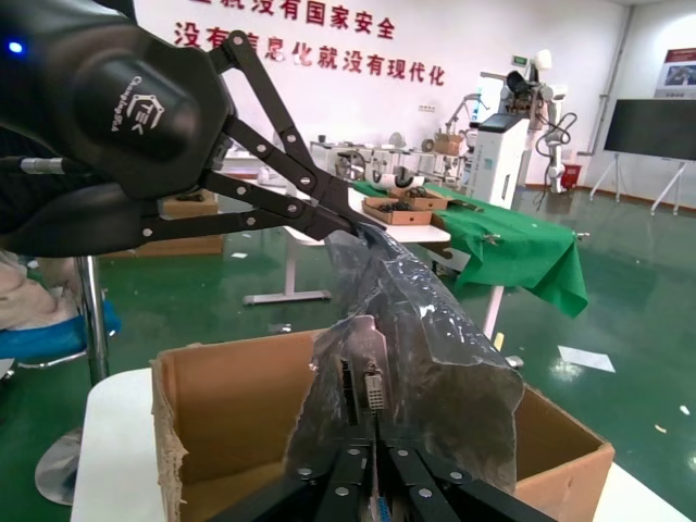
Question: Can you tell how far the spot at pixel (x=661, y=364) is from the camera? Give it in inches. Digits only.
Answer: 90

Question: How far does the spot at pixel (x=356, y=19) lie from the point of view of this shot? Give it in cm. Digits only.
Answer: 628

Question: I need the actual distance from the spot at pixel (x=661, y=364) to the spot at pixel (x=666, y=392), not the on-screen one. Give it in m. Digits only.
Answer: 0.32

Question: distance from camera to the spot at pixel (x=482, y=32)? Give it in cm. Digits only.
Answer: 703

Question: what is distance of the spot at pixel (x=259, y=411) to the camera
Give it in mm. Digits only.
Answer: 458

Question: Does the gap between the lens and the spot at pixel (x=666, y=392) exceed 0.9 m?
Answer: yes

